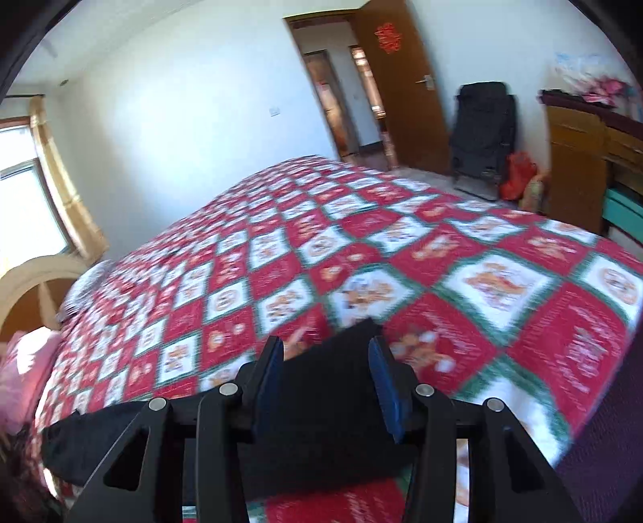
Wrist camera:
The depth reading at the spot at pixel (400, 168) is 2.80 metres.
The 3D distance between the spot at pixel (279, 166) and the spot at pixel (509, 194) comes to 1.53 metres.
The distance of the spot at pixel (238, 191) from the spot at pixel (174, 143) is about 1.34 metres.
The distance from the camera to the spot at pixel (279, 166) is 1.34 metres.
